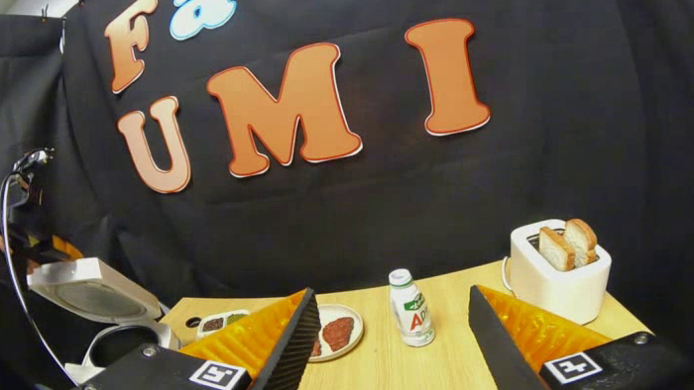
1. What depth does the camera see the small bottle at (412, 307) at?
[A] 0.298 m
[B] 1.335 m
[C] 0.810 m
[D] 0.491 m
[D] 0.491 m
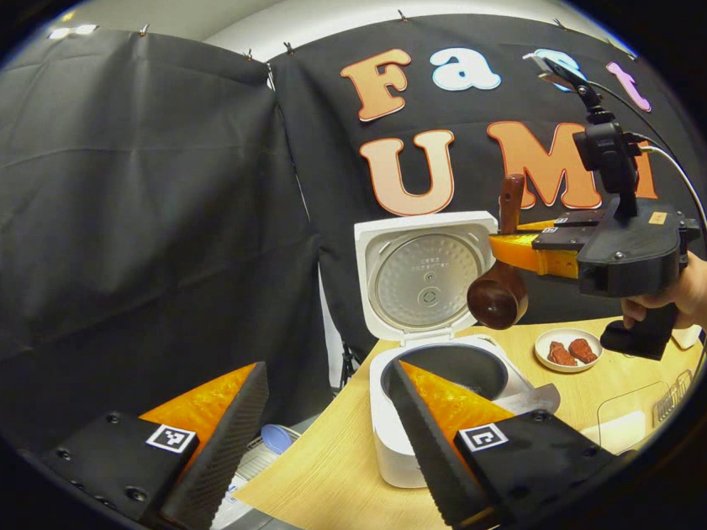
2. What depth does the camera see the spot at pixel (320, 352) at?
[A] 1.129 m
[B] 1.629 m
[A] 1.129 m
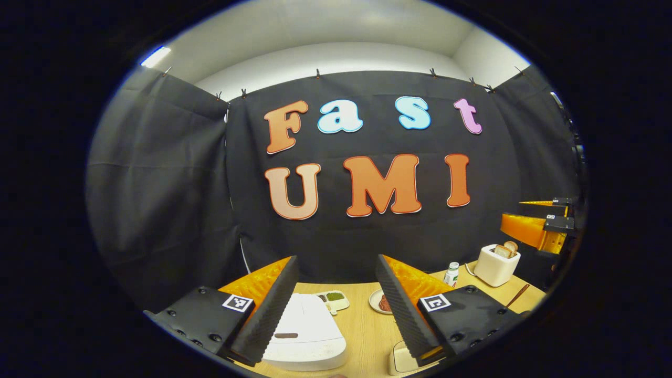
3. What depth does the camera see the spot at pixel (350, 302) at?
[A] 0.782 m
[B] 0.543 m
[B] 0.543 m
